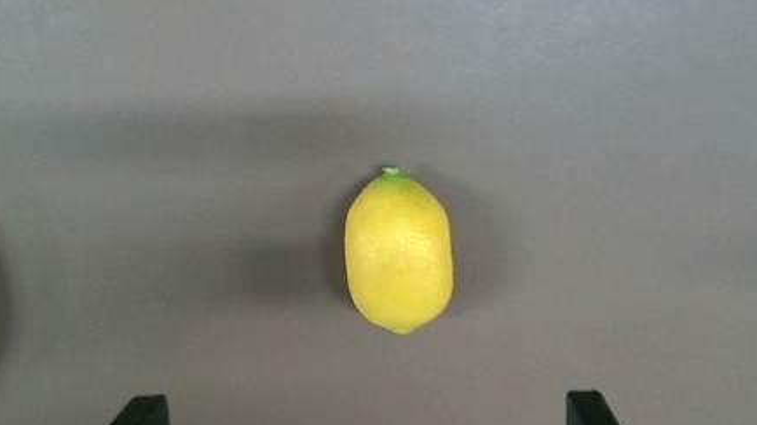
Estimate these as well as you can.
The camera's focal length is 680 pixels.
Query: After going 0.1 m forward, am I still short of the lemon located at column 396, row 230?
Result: yep
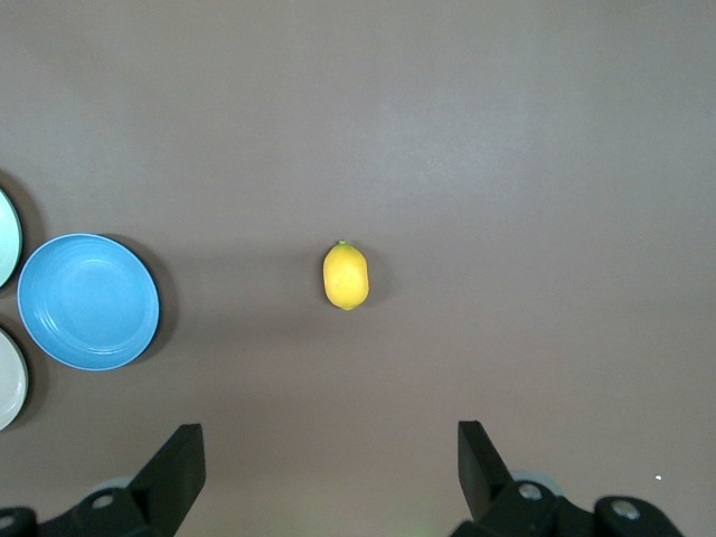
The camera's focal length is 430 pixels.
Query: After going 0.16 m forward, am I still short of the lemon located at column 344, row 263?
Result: yep
